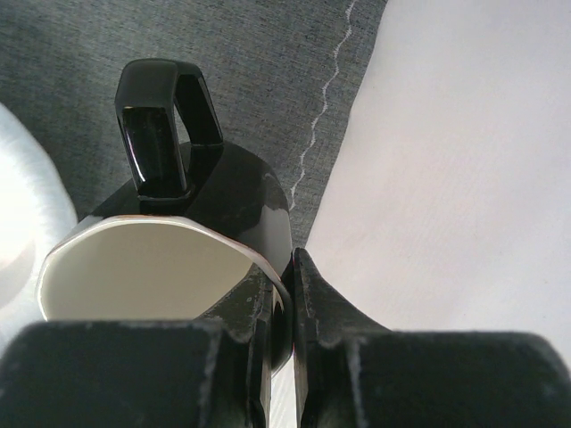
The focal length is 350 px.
Question: how far away is the spot at (x=524, y=56) from the camera in this shot
(A) 0.416 m
(B) 0.107 m
(C) 0.211 m
Answer: C

Question: how far away is the spot at (x=318, y=177) from the camera in this shot
(A) 0.409 m
(B) 0.135 m
(C) 0.235 m
Answer: C

Question: how far away is the spot at (x=462, y=163) from the camera in this shot
(A) 0.116 m
(B) 0.235 m
Answer: B

